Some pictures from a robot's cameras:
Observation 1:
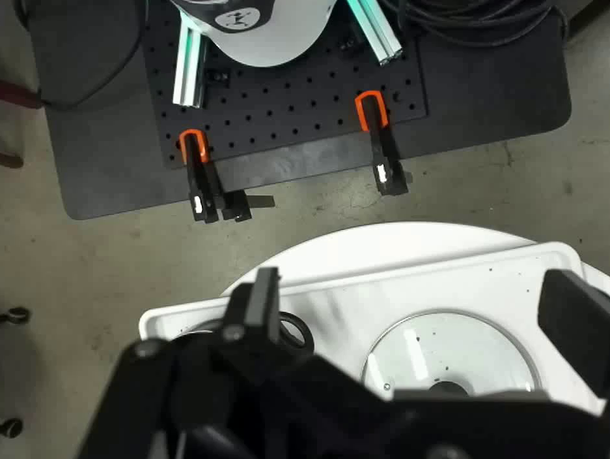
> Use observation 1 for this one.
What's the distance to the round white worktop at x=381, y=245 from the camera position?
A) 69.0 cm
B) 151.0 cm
A)
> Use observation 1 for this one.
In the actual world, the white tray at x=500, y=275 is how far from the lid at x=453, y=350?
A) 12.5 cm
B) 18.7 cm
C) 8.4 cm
A)
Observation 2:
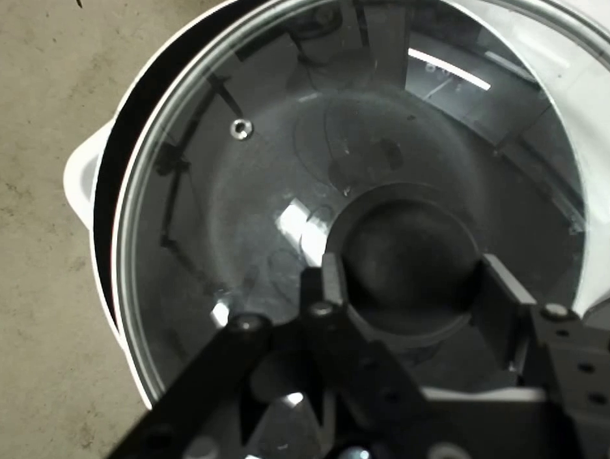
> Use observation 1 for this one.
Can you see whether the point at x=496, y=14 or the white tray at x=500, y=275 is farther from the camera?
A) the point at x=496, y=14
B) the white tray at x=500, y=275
B)
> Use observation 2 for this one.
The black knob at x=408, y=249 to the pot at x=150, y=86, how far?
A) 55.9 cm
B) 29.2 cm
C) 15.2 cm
C)
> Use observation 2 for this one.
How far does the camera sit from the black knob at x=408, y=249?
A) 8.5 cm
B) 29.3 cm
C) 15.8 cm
C)
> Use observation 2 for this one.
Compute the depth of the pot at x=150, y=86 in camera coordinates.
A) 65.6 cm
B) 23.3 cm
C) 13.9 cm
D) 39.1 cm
B)
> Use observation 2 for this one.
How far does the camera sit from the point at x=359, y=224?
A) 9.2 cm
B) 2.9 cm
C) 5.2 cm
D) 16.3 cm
D)
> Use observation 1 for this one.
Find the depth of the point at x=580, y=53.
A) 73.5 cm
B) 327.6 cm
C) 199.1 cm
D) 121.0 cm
D)
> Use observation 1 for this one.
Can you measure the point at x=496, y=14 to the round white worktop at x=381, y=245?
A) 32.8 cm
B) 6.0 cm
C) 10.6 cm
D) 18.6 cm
A)
